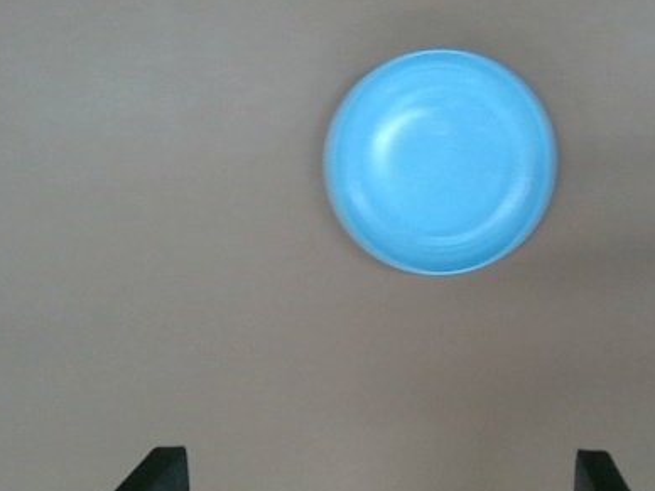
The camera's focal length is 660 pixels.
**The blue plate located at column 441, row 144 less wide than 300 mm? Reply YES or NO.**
YES

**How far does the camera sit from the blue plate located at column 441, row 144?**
roughly 0.598 m

